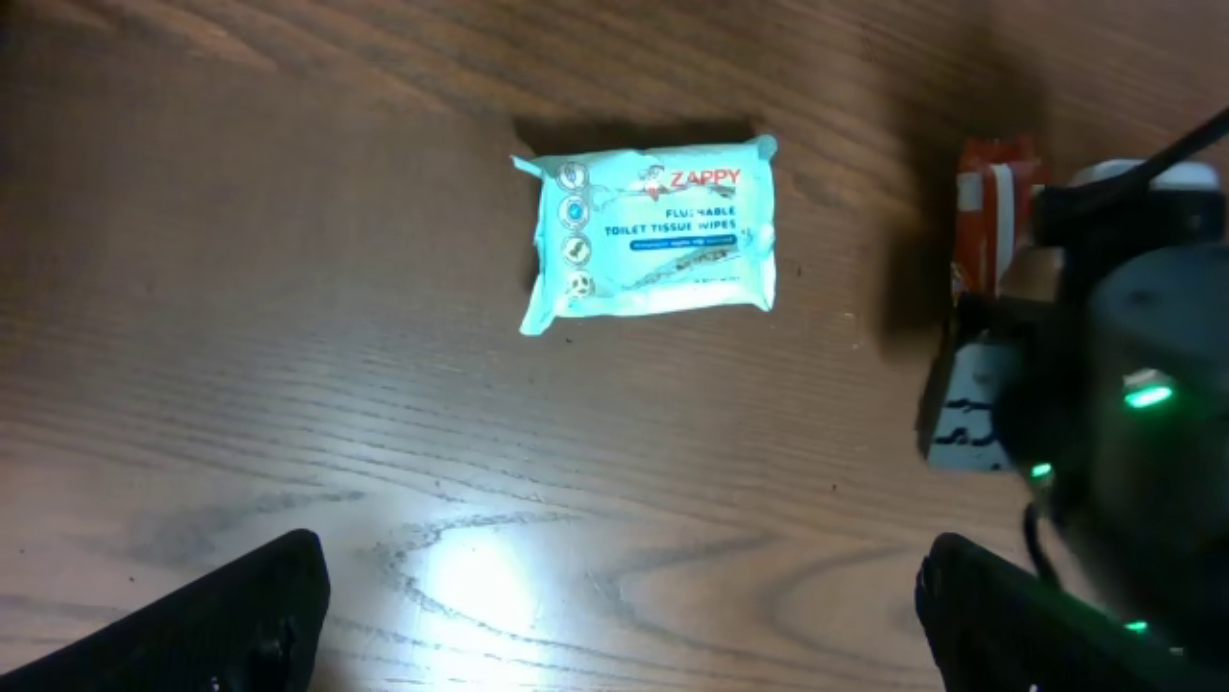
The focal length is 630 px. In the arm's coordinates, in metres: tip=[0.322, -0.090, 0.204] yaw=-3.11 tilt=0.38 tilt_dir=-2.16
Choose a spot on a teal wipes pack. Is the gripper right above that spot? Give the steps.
Teal wipes pack: at (651, 231)
Going straight down, the gripper lands at: (514, 352)
Offset right in the image: about 0.058 m
Offset up in the image: about 0.057 m
Image right, in the arm's axes = (cos(yaw), sin(yaw)) = (cos(-3.11), sin(-3.11)) = (-1.000, -0.032)
Image up, in the arm's axes = (-sin(yaw), cos(yaw)) = (0.032, -1.000)
Move = offset right * image right + offset up * image up = 0.058 * (-1.000, -0.032) + 0.057 * (0.032, -1.000) = (-0.056, -0.059) m
Goal = tip + move = (0.322, -0.090) + (-0.056, -0.059) = (0.266, -0.149) m
Distance to move = sqrt((-0.056)^2 + (-0.059)^2) = 0.081 m
Lined up (within 0.02 m)? 0.081 >= 0.02, so no
